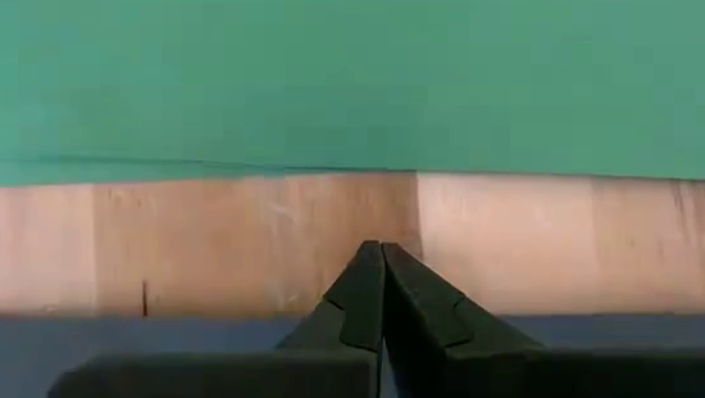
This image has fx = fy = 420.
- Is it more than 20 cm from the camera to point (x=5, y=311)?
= No
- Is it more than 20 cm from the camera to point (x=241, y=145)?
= No
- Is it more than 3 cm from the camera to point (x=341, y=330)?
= Yes
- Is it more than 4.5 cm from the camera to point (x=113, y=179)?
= Yes
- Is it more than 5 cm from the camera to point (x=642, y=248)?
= Yes
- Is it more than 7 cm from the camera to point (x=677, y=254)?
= Yes
